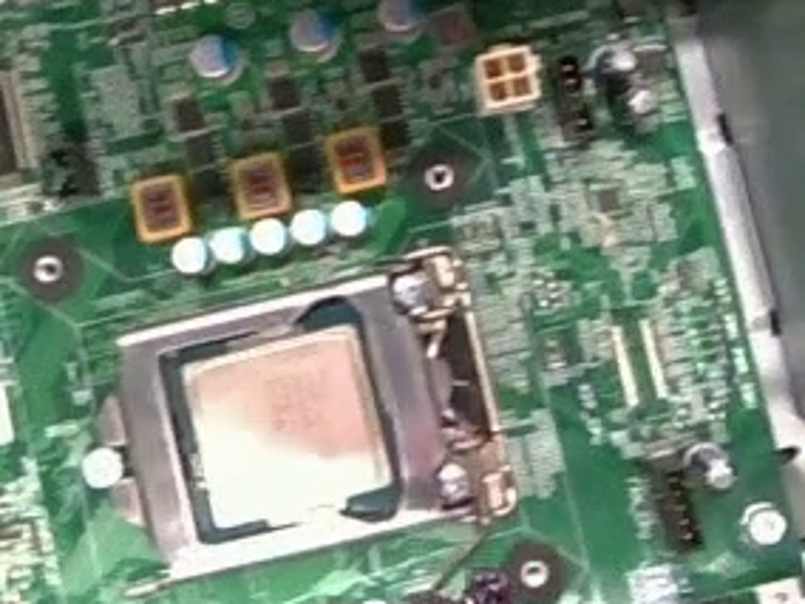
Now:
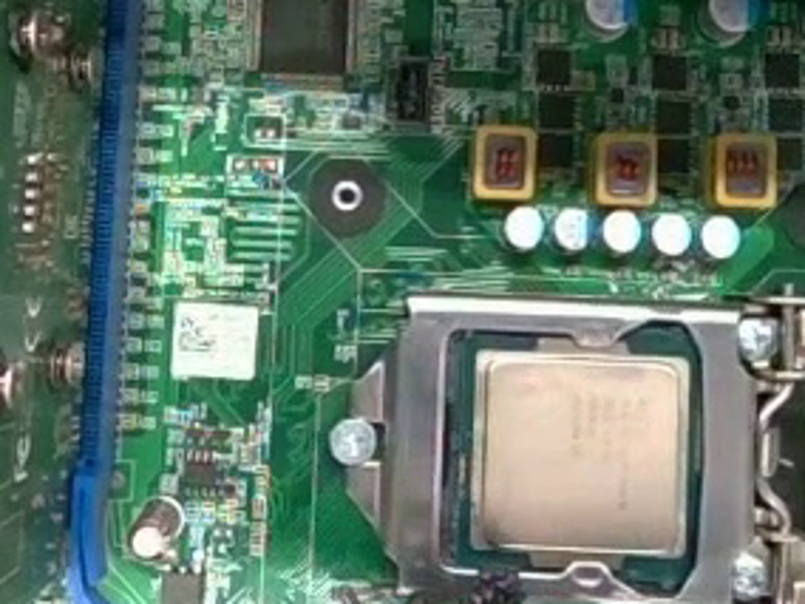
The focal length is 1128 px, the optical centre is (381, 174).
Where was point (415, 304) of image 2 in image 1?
[125, 342]
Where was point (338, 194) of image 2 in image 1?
[41, 269]
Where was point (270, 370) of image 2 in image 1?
[25, 428]
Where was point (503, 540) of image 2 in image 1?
[243, 513]
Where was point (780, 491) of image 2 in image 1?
[459, 408]
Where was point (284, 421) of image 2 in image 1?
[47, 467]
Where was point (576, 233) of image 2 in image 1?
[231, 249]
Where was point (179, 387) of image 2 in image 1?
out of view
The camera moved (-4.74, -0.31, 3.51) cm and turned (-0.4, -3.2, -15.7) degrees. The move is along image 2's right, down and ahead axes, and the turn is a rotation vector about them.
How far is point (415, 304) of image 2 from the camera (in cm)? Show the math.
In image 1: (125, 342)
Lens distortion: small
Corrected for the turn = (125, 342) rotated by (0.4, 3.2, 15.7) degrees = (156, 266)
Shift in x = 156 - 415 = -259 px
Pixels from centre = 156 - 381 = -225 px
Depth = (focal length * move right - pixels from centre * move ahead) / shift = (1128 * (-4.74) - (-225) * 3.51) / (-259) = (-5346.72 - (-789.75)) / (-259) = -4556.97 / (-259) = 17.6 cm
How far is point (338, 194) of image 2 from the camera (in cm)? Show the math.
In image 1: (41, 269)
Lens distortion: small
Corrected for the turn = (41, 269) rotated by (0.4, 3.2, 15.7) degrees = (96, 174)
Shift in x = 96 - 338 = -242 px
Pixels from centre = 96 - 381 = -285 px
Depth = (focal length * move right - pixels from centre * move ahead) / shift = (1128 * (-4.74) - (-285) * 3.51) / (-242) = (-5346.72 - (-1000.35)) / (-242) = -4346.37 / (-242) = 18.0 cm
